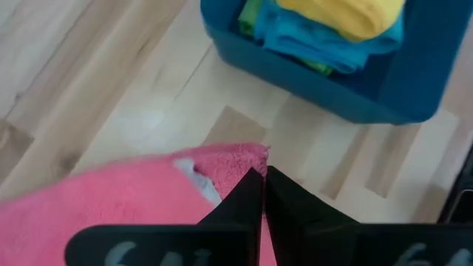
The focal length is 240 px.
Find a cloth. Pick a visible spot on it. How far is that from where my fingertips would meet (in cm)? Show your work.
Where the fingertips would meet: at (260, 177), depth ~ 11.0 cm
Cloth: at (294, 36), depth ~ 18.6 cm
Ahead = object depth - fingertip depth = 18.6 - 11.0 = 7.6 cm
Right of the fingertips ~ 3.3 cm
Down from the fingertips ~ -9.6 cm
Total distance = sqrt(ahead**2 + right**2 + down**2) = sqrt(7.6**2 + 3.3**2 + (-9.6)**2) = 12.7 cm
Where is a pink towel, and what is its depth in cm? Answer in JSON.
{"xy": [135, 191], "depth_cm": 21.2}
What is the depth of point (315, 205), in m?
0.068
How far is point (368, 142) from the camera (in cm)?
23.0
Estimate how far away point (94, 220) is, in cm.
20.6
